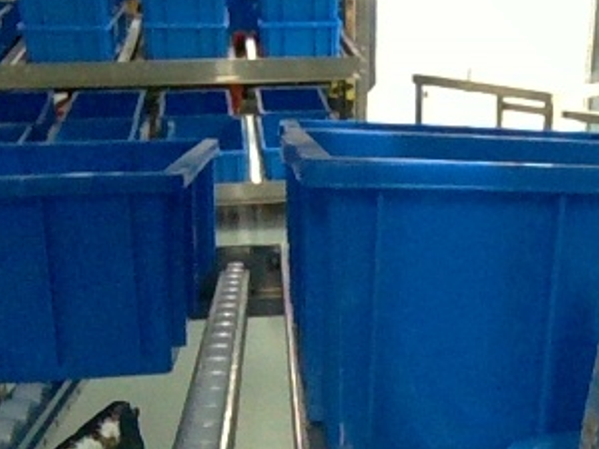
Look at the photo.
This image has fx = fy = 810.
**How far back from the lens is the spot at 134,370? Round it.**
69 centimeters

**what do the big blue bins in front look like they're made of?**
plastic

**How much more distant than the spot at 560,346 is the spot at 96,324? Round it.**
23 centimeters

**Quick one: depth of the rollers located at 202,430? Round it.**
58 centimeters

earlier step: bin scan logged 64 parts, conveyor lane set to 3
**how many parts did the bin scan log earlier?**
64 parts

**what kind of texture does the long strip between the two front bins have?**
a row of ridges, like small rollers

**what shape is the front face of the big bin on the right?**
roughly rectangular

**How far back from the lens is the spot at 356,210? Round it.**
42 centimeters

